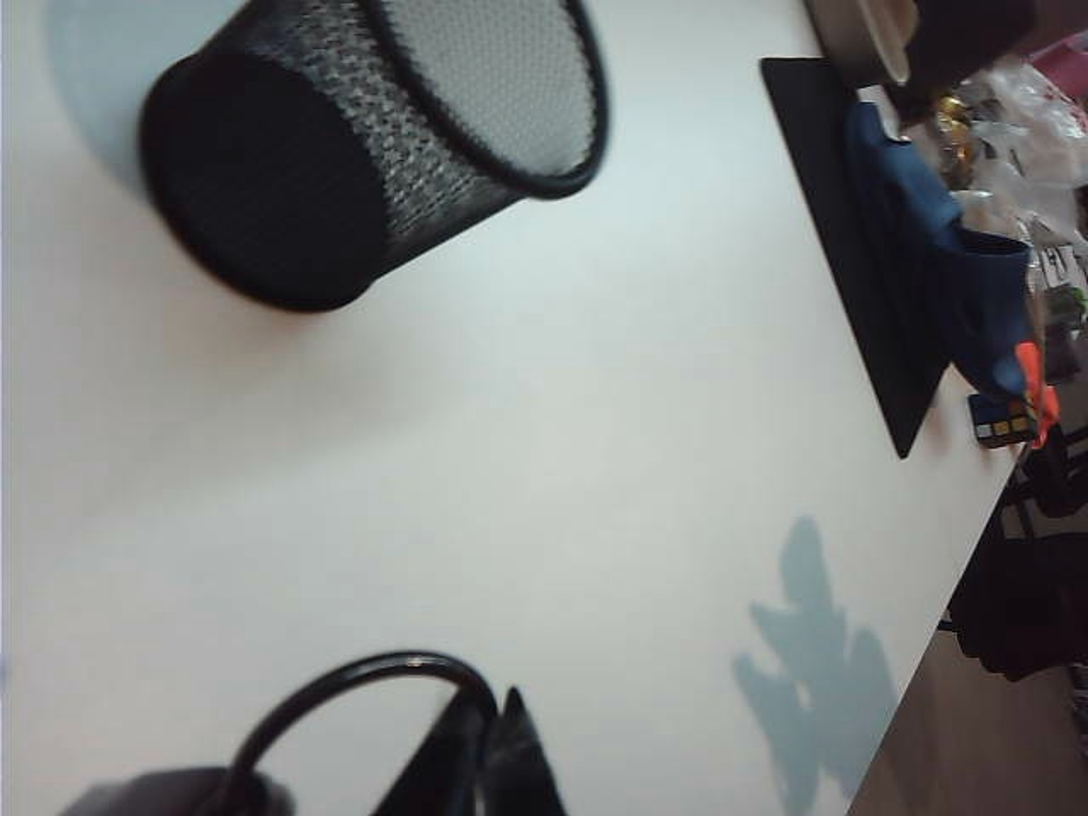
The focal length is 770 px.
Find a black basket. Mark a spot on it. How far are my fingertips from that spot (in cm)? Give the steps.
Where the fingertips would meet: pixel (482, 719), depth ≈ 9.5 cm
Black basket: pixel (334, 136), depth ≈ 25.7 cm
Forward = object depth - fingertip depth = 25.7 - 9.5 = 16.2 cm
Right of the fingertips ≈ -6.5 cm
Down from the fingertips ≈ -12.9 cm
Distance = √(forward² + right² + down²) = √(16.2² + (-6.5)² + (-12.9)²) = 21.7 cm
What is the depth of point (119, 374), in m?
0.197
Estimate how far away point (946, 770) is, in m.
2.540
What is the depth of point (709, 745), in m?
0.356
